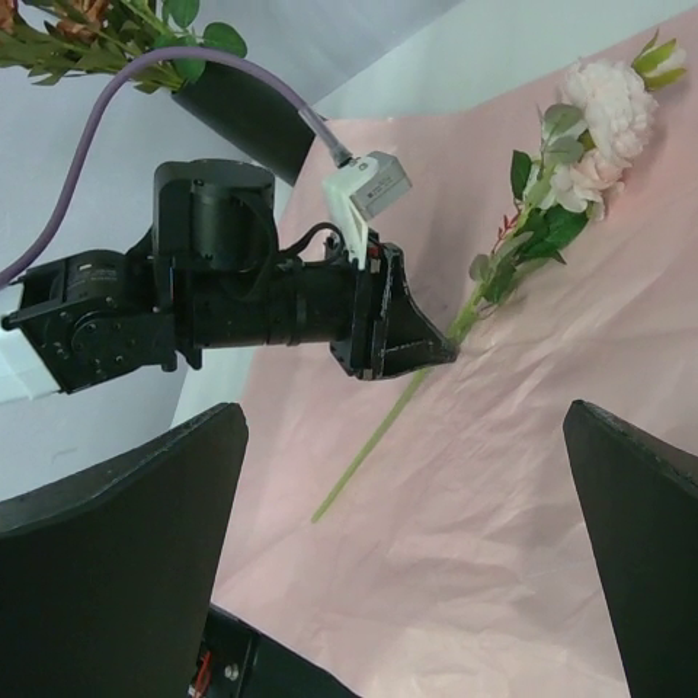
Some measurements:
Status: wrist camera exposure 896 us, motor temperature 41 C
Question: Tell me whether the jaws would still fall short of the stem at pixel x=372, y=436 once pushed 0.3 m along their axis. (Y/N)
Answer: N.

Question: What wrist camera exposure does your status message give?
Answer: The wrist camera exposure is 896 us.

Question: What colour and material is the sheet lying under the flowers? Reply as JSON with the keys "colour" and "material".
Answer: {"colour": "pink", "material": "paper"}

Question: Does the stem at pixel x=372, y=436 sit on the left-hand side of the gripper in this picture? (Y/N)
Answer: Y.

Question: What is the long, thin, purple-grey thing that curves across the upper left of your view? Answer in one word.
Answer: Cable

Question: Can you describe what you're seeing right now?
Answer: A black robot arm is gripping the green stem of a pale pink and white flower spray lying on pink paper, with a dark vase of foliage at the top left and my own dark gripper fingers at the lower edges.

